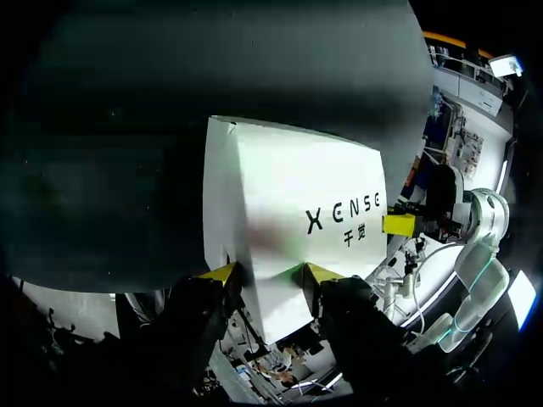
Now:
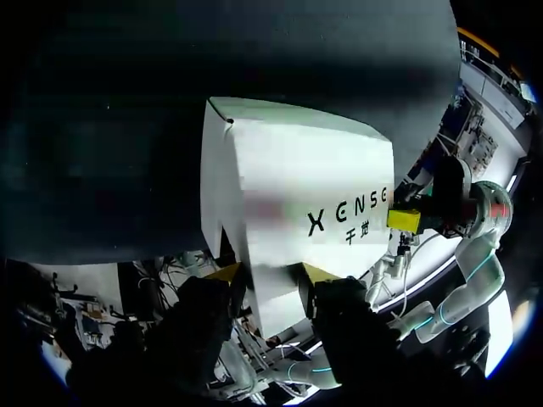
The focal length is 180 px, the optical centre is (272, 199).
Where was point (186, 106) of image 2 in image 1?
[189, 126]
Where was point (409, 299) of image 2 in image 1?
[425, 316]
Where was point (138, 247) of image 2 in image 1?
[138, 278]
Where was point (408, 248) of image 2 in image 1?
[415, 265]
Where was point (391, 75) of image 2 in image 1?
[370, 90]
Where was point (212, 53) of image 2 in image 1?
[213, 77]
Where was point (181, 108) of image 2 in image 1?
[185, 127]
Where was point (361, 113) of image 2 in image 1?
[347, 133]
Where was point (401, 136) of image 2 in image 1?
[389, 150]
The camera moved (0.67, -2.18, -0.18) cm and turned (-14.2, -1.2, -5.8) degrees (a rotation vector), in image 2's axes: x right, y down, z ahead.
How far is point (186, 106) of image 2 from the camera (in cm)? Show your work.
Same point in image 1: (189, 126)
Lens distortion: too large to triangulate
Estimated depth ≈ 9.6 cm
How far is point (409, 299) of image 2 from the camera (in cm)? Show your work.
Same point in image 1: (425, 316)
Lens distortion: too large to triangulate
Estimated depth ≈ 322.8 cm
